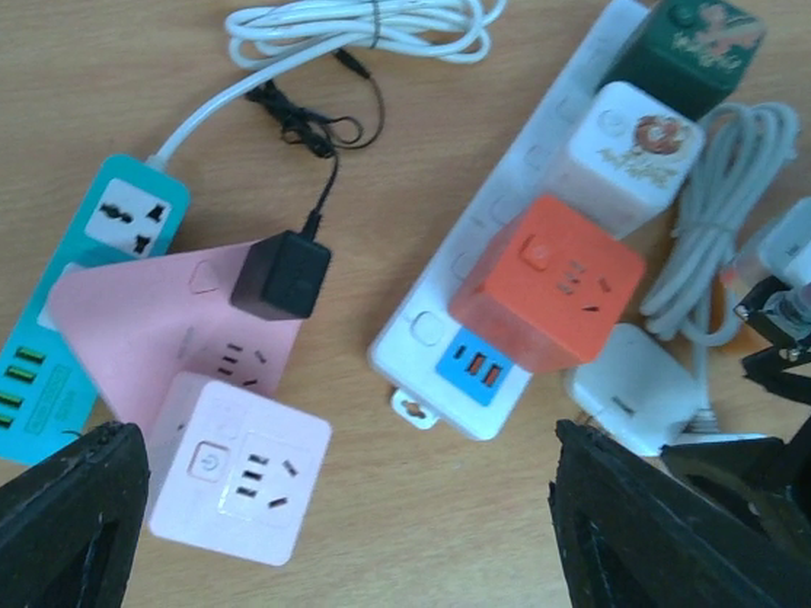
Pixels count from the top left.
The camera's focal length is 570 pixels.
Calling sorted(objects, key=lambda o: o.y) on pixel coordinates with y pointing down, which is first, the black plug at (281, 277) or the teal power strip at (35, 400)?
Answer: the black plug
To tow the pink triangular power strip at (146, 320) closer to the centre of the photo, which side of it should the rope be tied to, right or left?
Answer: right
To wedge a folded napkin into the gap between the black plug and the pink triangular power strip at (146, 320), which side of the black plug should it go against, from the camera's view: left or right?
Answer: left
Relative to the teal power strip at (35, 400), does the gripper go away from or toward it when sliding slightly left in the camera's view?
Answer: toward
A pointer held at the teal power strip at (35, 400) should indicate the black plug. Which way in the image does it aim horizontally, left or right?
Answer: right
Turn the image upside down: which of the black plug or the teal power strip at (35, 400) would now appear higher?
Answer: the teal power strip
